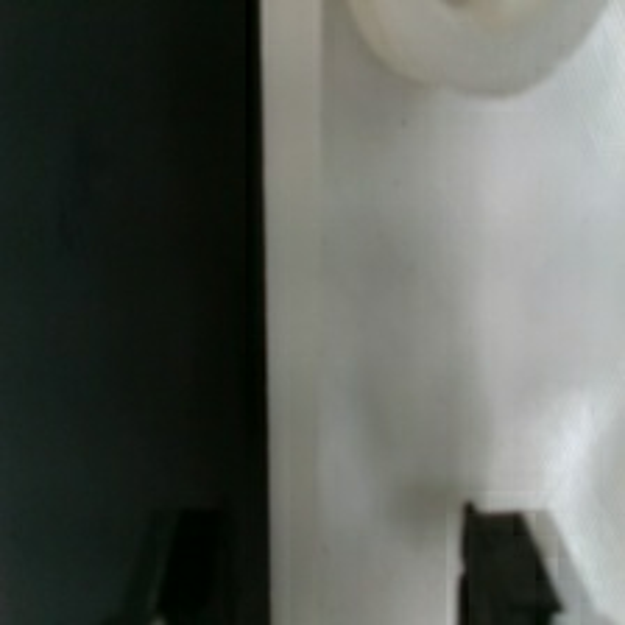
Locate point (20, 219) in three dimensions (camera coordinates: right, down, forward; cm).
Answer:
(-5.5, -0.9, 8.2)

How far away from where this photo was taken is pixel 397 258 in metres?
0.09

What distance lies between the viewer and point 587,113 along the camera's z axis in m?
0.08

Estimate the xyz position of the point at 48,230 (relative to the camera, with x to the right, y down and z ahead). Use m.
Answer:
(-0.050, -0.008, 0.083)

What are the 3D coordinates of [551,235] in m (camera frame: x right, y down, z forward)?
(0.045, -0.008, 0.085)

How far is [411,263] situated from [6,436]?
0.08 meters

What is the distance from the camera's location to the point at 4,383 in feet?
0.29

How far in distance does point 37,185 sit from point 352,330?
0.06 m

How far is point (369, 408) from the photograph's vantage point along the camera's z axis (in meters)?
0.09

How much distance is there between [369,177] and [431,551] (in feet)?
0.16

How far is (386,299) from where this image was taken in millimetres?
86

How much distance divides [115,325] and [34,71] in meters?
0.03

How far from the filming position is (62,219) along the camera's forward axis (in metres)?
0.08

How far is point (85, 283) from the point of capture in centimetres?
8.5

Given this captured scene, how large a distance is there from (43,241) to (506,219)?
0.287 ft

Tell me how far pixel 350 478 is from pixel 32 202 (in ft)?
0.22

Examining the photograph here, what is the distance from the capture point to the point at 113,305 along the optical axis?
86 millimetres

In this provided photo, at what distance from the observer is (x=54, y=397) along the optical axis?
0.291 ft
